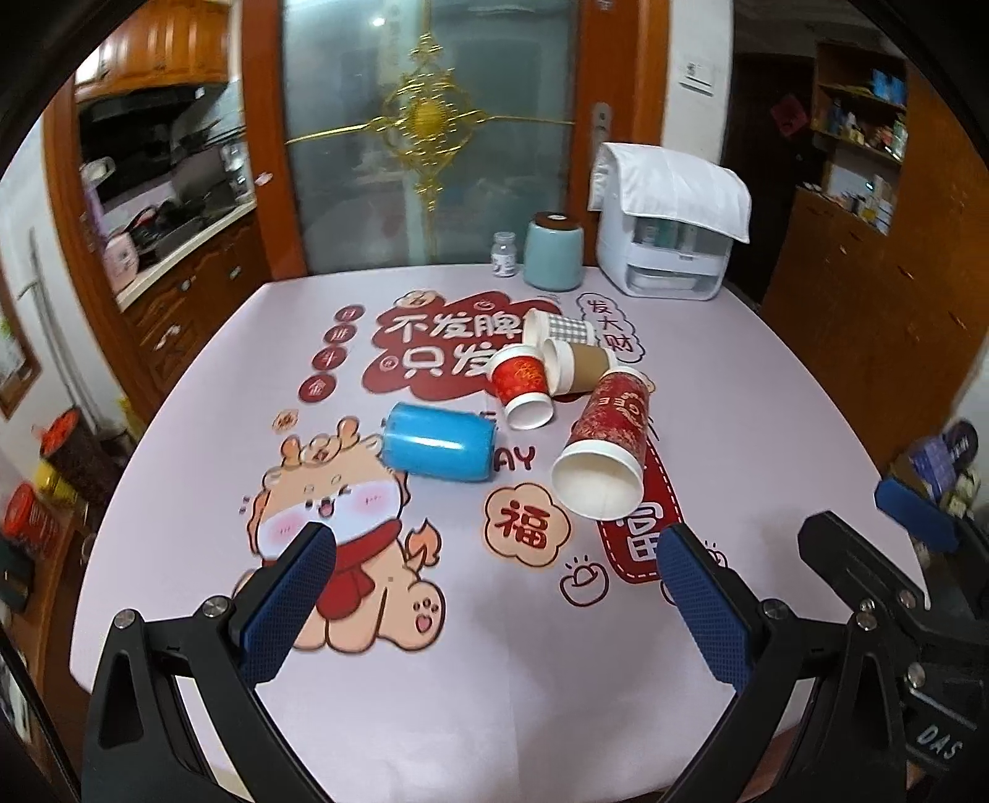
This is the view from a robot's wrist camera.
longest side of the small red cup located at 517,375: 100 mm
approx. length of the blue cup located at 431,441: 108 mm
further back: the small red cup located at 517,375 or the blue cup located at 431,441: the small red cup
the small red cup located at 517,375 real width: 60 mm
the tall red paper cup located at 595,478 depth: 349 mm
